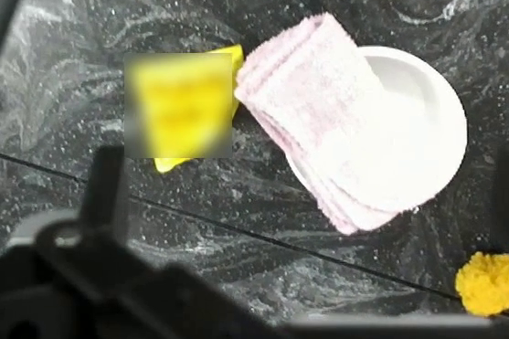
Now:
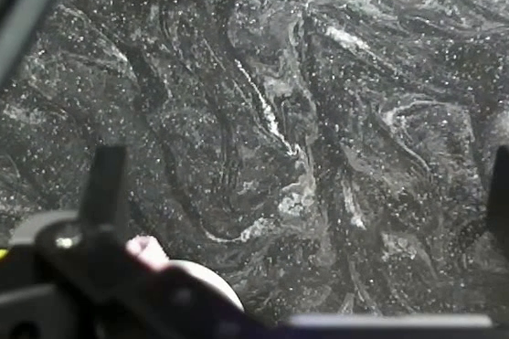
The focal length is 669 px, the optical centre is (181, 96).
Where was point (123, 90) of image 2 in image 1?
out of view
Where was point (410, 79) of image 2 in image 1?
out of view
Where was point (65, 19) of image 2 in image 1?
out of view
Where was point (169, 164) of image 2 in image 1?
out of view
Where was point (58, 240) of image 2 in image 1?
on the gripper
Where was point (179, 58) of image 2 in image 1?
out of view
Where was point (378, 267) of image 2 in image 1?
out of view
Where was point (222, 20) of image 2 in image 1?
out of view
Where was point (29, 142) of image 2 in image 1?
out of view
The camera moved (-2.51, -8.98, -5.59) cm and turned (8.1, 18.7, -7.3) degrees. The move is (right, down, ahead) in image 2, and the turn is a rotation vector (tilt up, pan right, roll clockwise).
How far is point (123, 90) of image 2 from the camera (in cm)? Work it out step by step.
Match in image 1: out of view, so can't triangulate
Depth by eye: about 51.2 cm
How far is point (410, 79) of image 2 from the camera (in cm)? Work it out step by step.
Match in image 1: out of view, so can't triangulate
Depth by eye: about 52.1 cm
